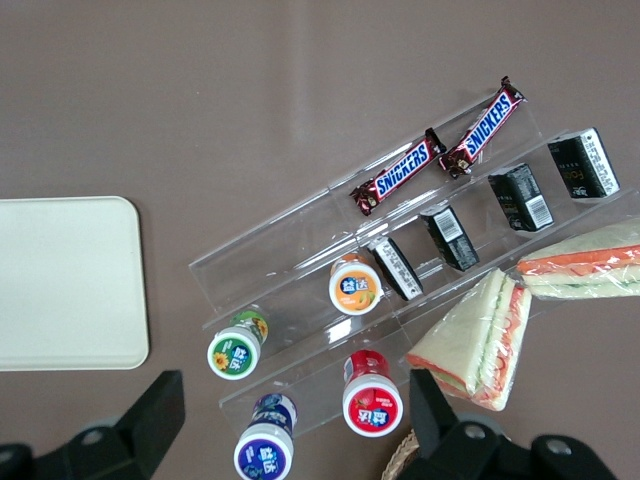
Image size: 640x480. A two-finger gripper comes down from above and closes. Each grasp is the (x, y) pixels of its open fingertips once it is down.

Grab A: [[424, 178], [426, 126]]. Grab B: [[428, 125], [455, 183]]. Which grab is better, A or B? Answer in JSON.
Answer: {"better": "A", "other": "blocked"}

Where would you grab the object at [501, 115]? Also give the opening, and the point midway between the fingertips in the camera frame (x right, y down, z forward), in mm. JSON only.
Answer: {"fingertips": [[424, 122], [432, 178]], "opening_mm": 76, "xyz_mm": [144, -125, 532]}

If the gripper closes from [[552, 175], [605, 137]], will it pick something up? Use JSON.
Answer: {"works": true}

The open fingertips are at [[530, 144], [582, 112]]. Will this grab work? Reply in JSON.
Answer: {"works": false, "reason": "slips"}

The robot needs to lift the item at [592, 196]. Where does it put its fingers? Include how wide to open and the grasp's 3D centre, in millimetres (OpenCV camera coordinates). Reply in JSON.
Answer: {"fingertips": [[557, 185], [609, 151]], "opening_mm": 67, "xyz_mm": [294, -82, 433]}

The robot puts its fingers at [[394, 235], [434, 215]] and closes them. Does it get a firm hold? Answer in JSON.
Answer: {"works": false, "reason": "finger_hits_object"}

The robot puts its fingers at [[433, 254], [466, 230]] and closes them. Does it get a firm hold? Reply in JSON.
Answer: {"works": true}

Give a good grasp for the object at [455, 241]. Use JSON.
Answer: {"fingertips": [[426, 247], [465, 224]]}

